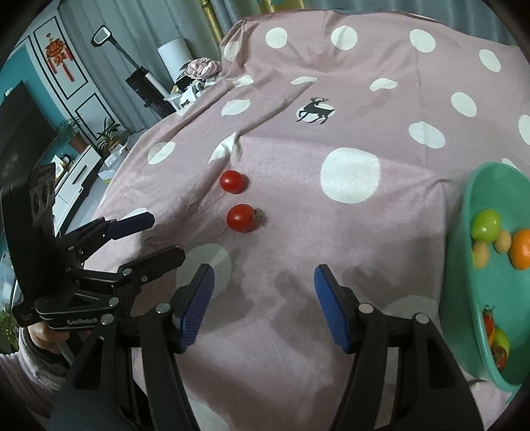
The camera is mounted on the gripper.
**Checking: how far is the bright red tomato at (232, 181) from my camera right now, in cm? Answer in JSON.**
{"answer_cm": 24.5}

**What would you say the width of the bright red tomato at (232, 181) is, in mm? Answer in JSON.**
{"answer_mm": 32}

